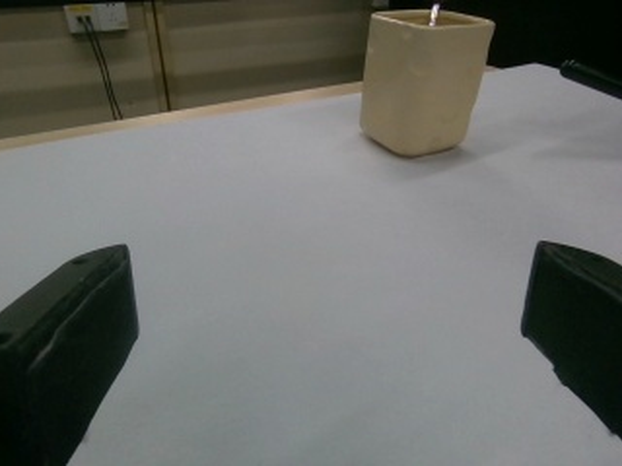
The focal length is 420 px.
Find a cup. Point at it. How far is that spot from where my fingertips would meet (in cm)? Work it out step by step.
Where the fingertips would meet: pixel (324, 261), depth ≈ 11.4 cm
Cup: pixel (426, 59), depth ≈ 32.2 cm
Forward = object depth − fingertip depth = 32.2 − 11.4 = 20.8 cm
Right of the fingertips ≈ 9.6 cm
Down from the fingertips ≈ -14.1 cm
Straight-line distance = √(forward² + right² + down²) = √(20.8² + 9.6² + (-14.1)²) = 26.9 cm
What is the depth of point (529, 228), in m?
0.292
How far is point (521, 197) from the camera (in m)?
0.326
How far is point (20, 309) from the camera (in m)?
0.067
